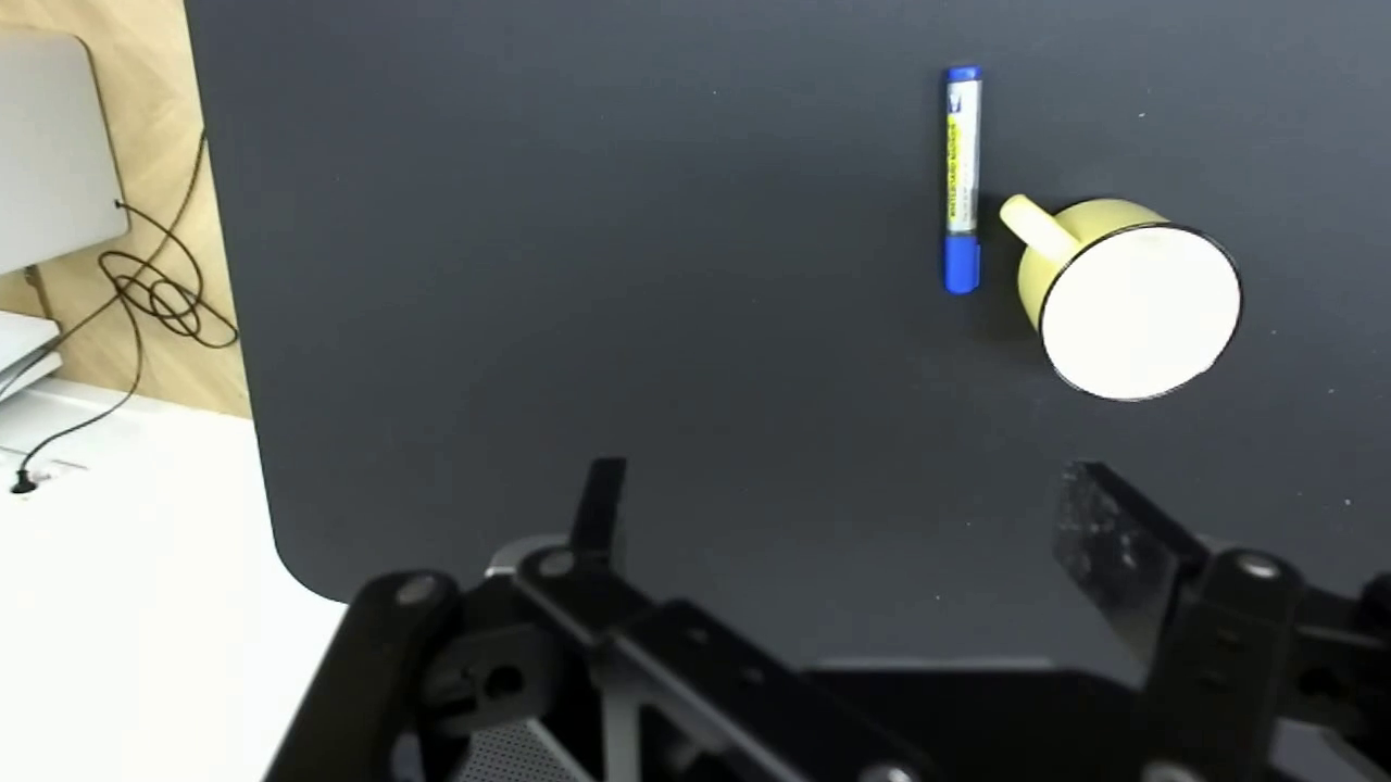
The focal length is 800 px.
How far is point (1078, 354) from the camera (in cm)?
41.3
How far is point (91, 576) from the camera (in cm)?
115.4
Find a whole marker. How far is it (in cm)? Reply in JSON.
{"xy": [963, 175], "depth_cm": 45.4}
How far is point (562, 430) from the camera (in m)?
0.592
